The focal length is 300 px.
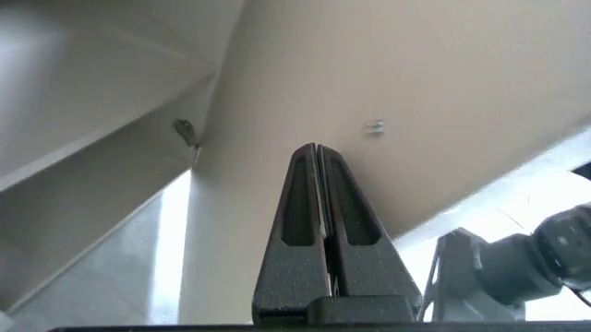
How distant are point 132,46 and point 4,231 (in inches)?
14.62

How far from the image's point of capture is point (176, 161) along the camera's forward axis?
2.364ft

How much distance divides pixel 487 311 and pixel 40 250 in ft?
2.280

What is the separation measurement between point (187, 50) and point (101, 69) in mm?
153

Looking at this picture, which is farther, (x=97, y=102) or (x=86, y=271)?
(x=86, y=271)

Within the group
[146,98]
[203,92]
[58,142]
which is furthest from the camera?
[203,92]

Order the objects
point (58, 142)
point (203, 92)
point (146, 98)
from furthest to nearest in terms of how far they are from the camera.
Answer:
point (203, 92) → point (146, 98) → point (58, 142)

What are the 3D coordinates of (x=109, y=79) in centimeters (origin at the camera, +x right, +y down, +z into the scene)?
(-25.8, -12.5, 41.5)

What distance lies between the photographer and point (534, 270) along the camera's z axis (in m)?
0.354

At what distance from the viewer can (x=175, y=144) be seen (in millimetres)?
706

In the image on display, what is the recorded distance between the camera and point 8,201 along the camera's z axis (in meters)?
0.513

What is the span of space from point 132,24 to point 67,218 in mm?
369

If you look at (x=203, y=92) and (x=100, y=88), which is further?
(x=203, y=92)

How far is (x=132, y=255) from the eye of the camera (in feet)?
2.236

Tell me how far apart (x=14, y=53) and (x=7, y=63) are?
19mm

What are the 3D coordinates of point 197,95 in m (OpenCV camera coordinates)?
(-0.191, -0.145, 0.586)

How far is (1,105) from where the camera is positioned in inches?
12.72

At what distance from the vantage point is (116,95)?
407mm

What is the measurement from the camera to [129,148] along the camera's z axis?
67.9 centimetres

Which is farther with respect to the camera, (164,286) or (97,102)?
(164,286)

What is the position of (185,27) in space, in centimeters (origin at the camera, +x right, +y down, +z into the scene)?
(-18.7, -24.3, 51.0)

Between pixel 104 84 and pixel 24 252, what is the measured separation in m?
0.328

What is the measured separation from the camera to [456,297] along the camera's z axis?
390mm
